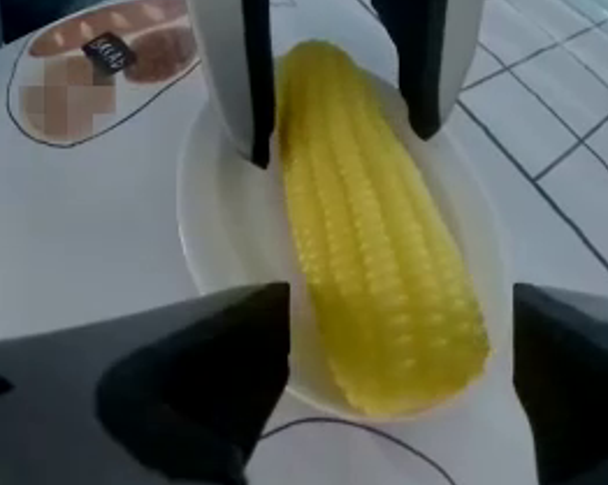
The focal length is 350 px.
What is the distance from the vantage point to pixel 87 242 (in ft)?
0.536

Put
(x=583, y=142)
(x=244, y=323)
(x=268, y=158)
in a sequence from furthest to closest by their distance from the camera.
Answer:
1. (x=583, y=142)
2. (x=268, y=158)
3. (x=244, y=323)

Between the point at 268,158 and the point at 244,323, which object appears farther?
the point at 268,158

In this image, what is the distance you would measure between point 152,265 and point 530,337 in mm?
144

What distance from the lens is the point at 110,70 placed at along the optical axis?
7.57 inches

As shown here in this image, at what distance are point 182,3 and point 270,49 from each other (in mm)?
155

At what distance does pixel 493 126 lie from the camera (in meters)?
0.166

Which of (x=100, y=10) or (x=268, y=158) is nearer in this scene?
(x=268, y=158)

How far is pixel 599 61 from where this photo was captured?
0.174m

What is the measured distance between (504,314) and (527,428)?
48 mm

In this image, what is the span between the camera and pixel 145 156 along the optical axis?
0.571 feet

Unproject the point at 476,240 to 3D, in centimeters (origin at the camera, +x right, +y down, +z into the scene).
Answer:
(7.5, 0.2, 14.6)

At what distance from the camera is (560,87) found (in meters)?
0.169

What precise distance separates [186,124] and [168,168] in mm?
26

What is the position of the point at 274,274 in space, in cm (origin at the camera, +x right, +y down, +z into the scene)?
(-1.2, 1.3, 15.1)

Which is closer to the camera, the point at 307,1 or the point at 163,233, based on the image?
the point at 163,233

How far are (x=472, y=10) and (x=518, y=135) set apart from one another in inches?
3.54

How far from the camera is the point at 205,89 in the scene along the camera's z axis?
0.184 m

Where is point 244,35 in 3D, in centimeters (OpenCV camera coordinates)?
(-2.2, -6.4, 10.2)

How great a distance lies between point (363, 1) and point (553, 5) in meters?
0.172

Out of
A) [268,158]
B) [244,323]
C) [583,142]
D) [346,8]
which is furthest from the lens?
[346,8]

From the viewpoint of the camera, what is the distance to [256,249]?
0.510ft

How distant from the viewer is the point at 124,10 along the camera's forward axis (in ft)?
0.685
